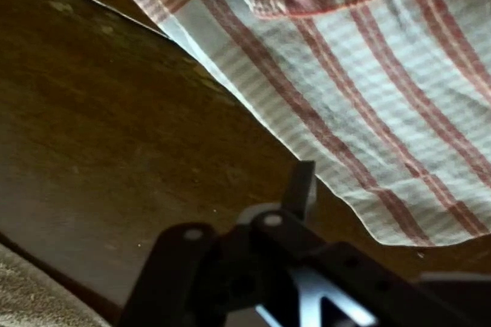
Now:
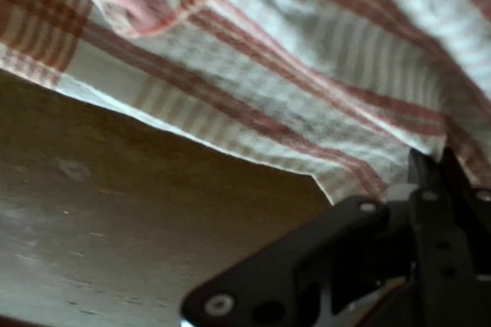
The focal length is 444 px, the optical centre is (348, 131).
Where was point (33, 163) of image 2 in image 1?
[208, 167]
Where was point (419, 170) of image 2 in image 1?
moved
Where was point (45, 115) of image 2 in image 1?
[234, 130]
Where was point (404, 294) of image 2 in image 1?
on the gripper
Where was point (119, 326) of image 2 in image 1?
hidden
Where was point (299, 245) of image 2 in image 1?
on the gripper
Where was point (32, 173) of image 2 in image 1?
[203, 175]
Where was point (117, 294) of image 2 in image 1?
hidden
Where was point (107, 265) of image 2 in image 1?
hidden
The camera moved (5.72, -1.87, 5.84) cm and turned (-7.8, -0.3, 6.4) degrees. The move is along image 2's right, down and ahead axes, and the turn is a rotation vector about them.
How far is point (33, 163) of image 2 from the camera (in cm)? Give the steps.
Match in image 1: (208, 167)
Lens distortion: small
With the camera's turn undone = (208, 167) rotated by (7.8, 0.3, -6.4) degrees = (213, 122)
Disparity in x = 213 - 33 = 180 px
Pixels from centre = 213 - 348 = -135 px
Depth = (focal length * move right - pixels from centre * move ahead) / disparity = (444 * 5.72 - (-135) * 5.84) / 180 = (2539.68 - (-788.4)) / 180 = 3328.08 / 180 = 18.5 cm
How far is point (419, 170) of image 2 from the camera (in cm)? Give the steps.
Match in image 1: it moved, so can't triangulate
Depth by eye ~ 14.8 cm
